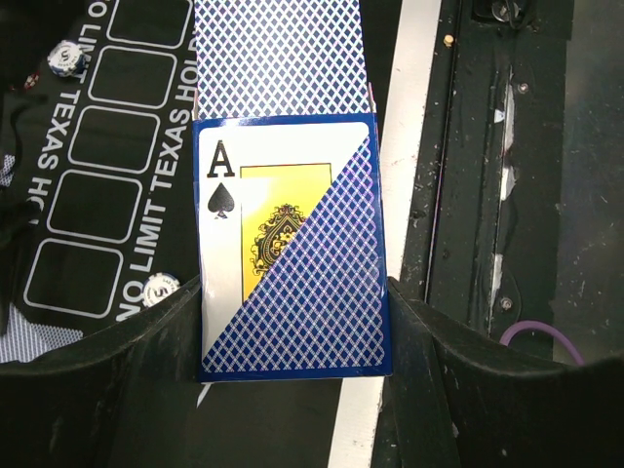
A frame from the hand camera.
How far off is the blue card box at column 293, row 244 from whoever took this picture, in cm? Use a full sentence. The blue card box at column 293, row 244 is at a depth of 12.7 cm.
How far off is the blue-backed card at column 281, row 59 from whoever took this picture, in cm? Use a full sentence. The blue-backed card at column 281, row 59 is at a depth of 14.3 cm.
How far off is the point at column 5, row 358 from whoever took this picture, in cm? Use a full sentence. The point at column 5, row 358 is at a depth of 38.1 cm.
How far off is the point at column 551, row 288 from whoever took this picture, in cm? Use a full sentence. The point at column 551, row 288 is at a depth of 38.1 cm.
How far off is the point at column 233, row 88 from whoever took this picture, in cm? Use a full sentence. The point at column 233, row 88 is at a depth of 14.0 cm.
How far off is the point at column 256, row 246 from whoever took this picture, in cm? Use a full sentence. The point at column 256, row 246 is at a depth of 12.7 cm.
